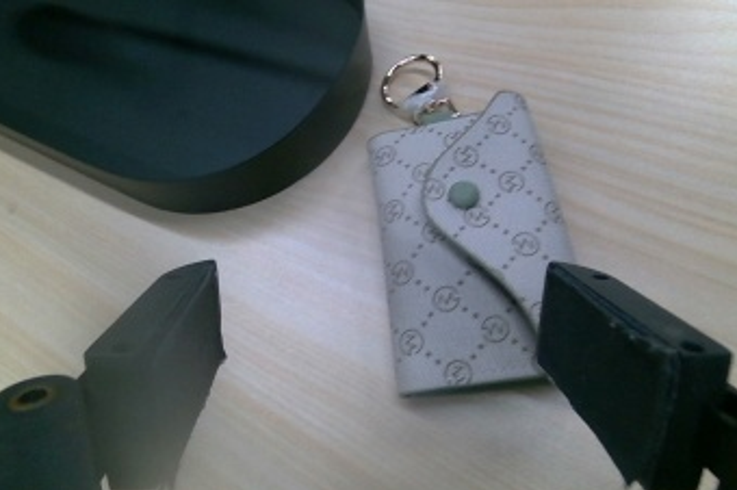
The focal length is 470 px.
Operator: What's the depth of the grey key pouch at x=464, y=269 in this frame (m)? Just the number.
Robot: 0.158
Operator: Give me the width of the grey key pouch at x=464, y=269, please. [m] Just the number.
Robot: 0.062
